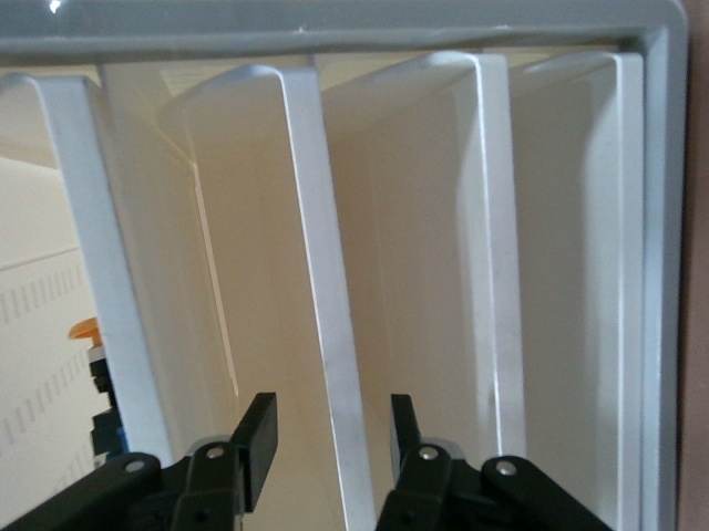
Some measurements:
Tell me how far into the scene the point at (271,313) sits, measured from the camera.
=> 49.1 centimeters
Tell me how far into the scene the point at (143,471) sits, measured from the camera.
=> 10.5 centimeters
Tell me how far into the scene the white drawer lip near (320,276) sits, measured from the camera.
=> 14.2 centimeters
